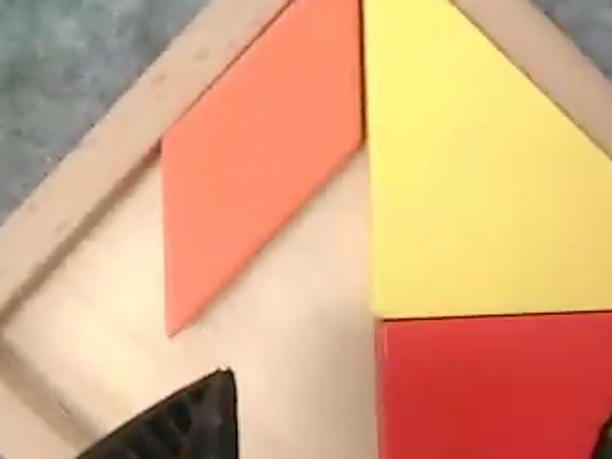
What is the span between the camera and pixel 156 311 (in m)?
0.155

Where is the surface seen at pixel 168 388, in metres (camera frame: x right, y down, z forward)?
(-0.026, 0.030, 0.154)

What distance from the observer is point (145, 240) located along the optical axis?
155 mm

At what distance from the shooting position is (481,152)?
151 mm

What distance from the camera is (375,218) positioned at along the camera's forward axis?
0.149 metres

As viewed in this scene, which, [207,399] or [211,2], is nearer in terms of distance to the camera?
[207,399]

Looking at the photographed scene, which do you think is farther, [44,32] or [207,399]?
[44,32]

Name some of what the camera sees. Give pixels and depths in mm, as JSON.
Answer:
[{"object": "red triangle", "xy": [501, 417], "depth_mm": 149}, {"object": "orange parallelogram", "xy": [254, 143], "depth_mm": 150}, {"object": "yellow triangle", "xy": [501, 180], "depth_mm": 151}]

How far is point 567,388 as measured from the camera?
0.149m

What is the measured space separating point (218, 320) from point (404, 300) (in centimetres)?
3.5

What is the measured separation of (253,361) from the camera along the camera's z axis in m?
0.155

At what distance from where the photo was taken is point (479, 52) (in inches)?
5.97

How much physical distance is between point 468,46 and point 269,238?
0.050m

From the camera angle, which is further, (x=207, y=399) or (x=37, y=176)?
(x=37, y=176)

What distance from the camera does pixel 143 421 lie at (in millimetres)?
110

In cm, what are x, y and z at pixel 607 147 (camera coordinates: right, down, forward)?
(5.5, -1.5, 15.3)

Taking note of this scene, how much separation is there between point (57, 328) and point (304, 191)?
52 millimetres

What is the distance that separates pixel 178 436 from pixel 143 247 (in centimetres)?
5.4
